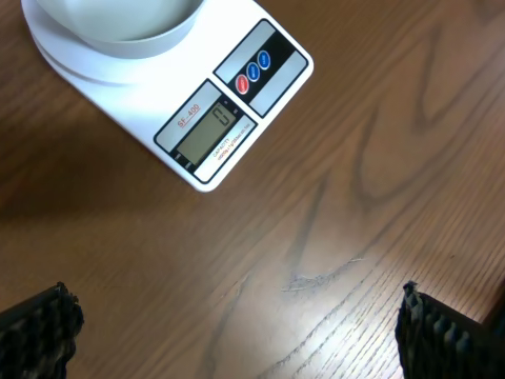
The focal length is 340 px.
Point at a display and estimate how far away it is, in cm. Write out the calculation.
Pixel: (200, 141)
Opposite edges: (186, 157), (226, 110)
Size in pixels = √((226 - 186)² + (157 - 110)²) = 62 px
Actual size ≈ 5.0 cm
Depth = focal length · actual size / size in pixels = 340 · 5.0 / 62 = 27.4 cm
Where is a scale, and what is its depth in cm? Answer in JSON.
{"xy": [198, 98], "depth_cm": 27.2}
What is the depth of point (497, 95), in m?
0.336
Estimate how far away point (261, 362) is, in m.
0.277
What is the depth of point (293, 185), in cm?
29.7
